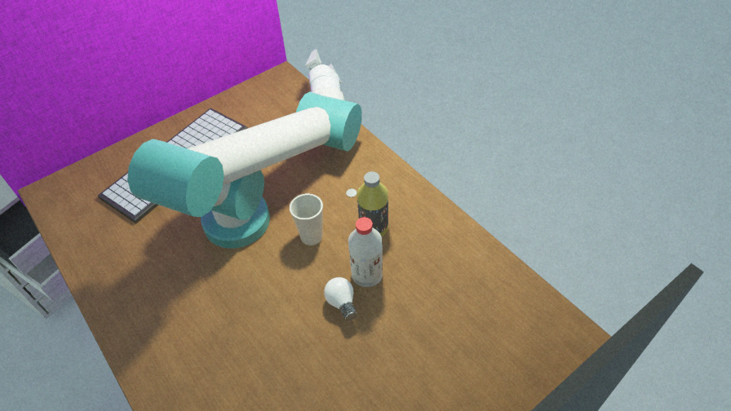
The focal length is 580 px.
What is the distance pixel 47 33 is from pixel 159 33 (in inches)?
9.45

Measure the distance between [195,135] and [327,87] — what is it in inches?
14.17

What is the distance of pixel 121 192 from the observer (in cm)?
130.2

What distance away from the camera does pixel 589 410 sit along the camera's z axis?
3.513 ft

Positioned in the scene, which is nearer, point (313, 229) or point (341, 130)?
point (313, 229)

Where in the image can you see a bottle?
[374, 202]

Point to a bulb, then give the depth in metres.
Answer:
[341,297], 1.073 metres

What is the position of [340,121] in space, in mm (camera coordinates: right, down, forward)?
(-54, -180, 1239)

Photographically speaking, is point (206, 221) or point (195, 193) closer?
point (195, 193)

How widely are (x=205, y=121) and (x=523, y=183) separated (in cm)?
145.3

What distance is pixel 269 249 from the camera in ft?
3.958

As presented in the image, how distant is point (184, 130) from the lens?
142.3 cm

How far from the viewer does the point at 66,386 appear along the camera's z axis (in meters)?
1.930

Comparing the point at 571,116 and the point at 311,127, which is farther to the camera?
the point at 571,116

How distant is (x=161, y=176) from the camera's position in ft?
3.109

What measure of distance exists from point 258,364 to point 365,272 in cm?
25.8

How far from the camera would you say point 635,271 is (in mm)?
2129

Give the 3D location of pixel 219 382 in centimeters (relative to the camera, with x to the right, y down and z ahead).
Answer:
(-26.0, 31.5, 102.6)

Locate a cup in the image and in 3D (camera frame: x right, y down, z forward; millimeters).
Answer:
[305,210], at (-125, 11, 1195)

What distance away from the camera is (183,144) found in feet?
4.567
